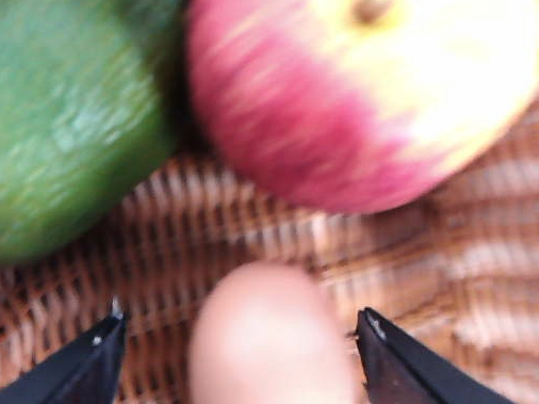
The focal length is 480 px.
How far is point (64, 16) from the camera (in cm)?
9.5
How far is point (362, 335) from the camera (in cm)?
11.9
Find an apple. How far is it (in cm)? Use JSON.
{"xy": [353, 76], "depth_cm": 7.9}
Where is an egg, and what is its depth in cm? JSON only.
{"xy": [274, 387], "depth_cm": 11.2}
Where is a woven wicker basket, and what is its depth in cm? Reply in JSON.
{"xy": [469, 264], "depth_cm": 14.1}
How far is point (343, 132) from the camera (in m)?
0.082
